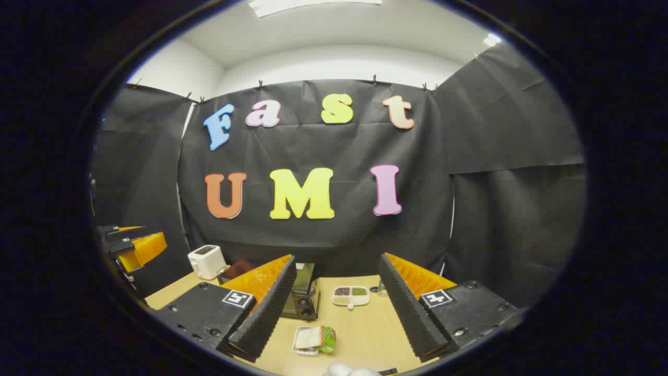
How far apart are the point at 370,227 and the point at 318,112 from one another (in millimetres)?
824

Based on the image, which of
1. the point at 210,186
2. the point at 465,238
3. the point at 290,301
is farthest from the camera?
the point at 210,186

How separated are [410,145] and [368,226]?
23.30 inches

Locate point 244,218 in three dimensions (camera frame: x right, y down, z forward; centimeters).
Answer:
(-53.5, 17.6, 87.3)

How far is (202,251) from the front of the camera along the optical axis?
2.128 feet

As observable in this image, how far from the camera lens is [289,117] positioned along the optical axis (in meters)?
0.898

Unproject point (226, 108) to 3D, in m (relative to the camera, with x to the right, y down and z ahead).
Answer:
(-0.738, -0.641, 0.819)

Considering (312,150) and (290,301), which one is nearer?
(290,301)

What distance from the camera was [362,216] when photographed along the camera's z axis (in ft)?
2.920

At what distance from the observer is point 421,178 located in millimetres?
901

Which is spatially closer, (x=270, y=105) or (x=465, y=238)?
(x=465, y=238)

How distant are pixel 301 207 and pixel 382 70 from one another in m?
1.273

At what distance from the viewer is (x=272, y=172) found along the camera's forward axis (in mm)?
888

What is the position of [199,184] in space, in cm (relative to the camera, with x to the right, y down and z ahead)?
(-92.3, -5.5, 85.8)

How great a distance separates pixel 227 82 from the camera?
2.552ft

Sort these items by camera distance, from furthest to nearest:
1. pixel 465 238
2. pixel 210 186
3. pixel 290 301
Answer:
pixel 210 186, pixel 465 238, pixel 290 301

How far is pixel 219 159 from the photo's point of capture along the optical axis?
865mm

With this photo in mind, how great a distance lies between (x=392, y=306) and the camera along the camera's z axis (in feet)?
1.620

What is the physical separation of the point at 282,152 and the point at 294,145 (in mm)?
80

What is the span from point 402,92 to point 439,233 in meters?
1.113

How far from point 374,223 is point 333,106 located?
0.823 m

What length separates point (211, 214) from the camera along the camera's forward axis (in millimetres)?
864

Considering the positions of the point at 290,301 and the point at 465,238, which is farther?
the point at 465,238
